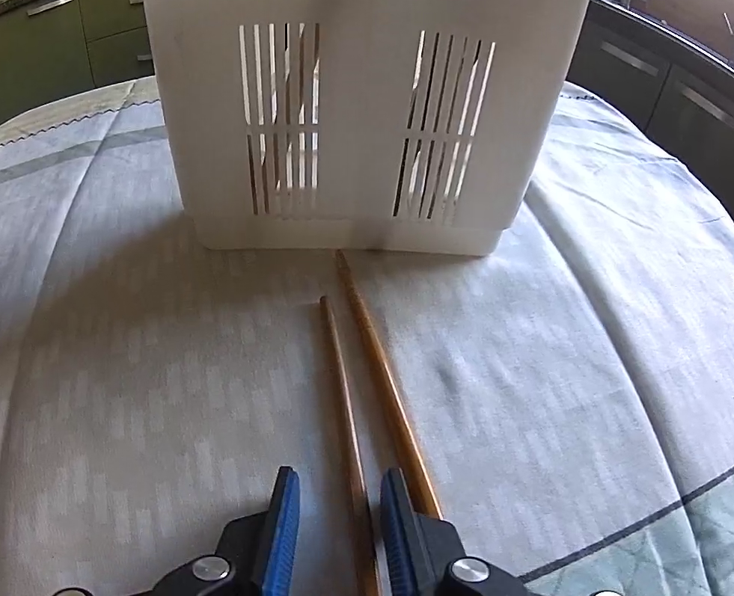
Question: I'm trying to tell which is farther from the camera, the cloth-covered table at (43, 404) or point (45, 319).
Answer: Point (45, 319), by depth.

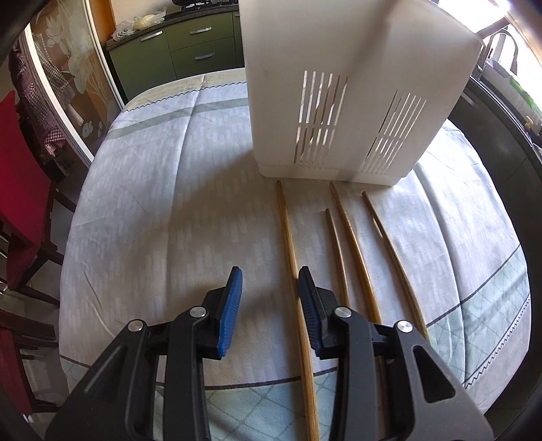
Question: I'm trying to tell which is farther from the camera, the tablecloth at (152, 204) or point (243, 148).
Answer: Point (243, 148), by depth.

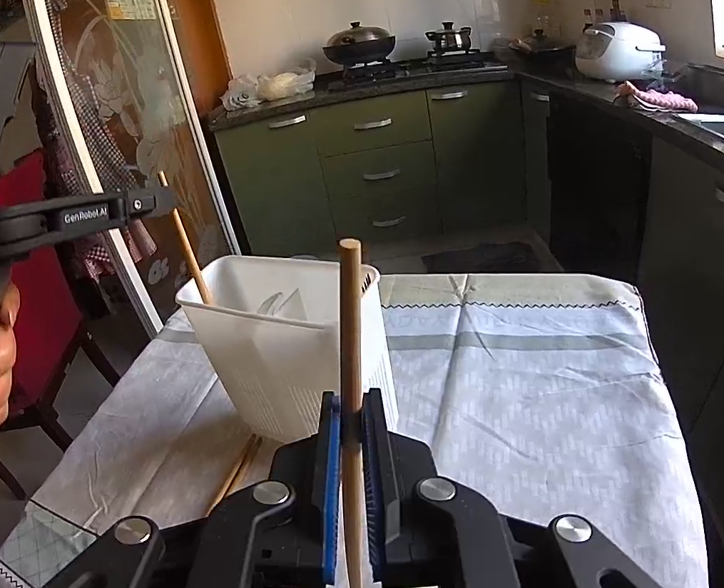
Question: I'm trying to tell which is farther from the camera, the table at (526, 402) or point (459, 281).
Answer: Point (459, 281), by depth.

